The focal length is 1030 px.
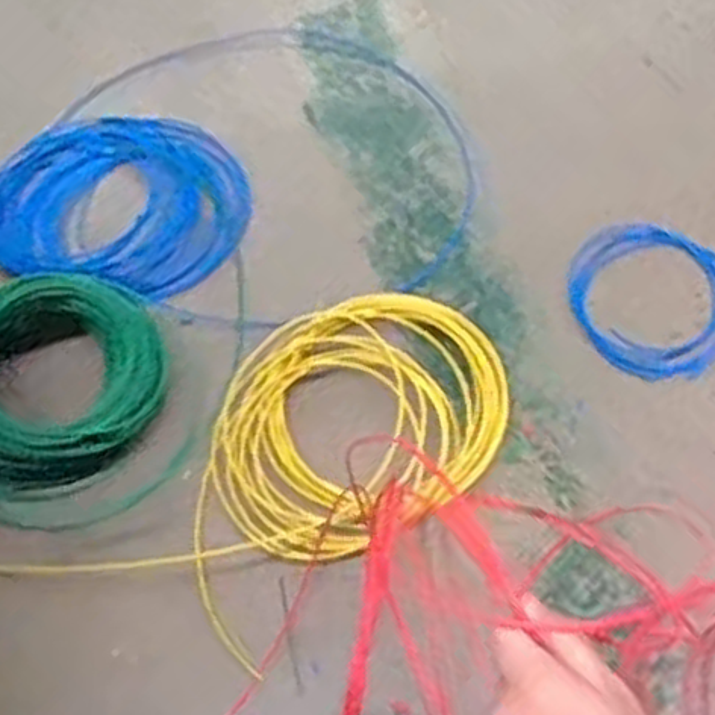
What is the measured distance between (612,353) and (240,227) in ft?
1.432

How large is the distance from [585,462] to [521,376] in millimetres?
107

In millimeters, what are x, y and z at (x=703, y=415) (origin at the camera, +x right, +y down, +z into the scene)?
(341, 57, 984)

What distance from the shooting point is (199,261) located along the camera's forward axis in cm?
112.9

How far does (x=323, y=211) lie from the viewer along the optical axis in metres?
1.166

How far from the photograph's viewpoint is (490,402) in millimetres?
1009

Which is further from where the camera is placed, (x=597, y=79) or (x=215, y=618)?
(x=597, y=79)

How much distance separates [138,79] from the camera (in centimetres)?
129.3

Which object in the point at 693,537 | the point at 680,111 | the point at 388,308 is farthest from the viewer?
the point at 680,111

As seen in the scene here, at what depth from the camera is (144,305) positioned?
1078mm

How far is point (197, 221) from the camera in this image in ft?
3.784

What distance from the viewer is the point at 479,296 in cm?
109.0

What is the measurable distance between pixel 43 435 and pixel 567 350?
0.514 metres

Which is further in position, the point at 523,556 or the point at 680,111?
the point at 680,111

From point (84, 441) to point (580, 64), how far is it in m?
0.752

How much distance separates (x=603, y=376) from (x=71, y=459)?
1.720 feet

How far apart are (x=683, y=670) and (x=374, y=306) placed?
0.448 m

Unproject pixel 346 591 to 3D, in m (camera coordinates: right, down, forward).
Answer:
(-0.009, 0.211, 0.932)

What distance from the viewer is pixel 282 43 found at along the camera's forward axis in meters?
1.296

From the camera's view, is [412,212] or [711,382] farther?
[412,212]

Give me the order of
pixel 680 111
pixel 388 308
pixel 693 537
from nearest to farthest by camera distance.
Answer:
pixel 693 537
pixel 388 308
pixel 680 111

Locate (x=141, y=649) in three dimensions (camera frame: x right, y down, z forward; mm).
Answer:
(-193, 264, 950)

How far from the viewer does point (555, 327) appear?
103.5 cm
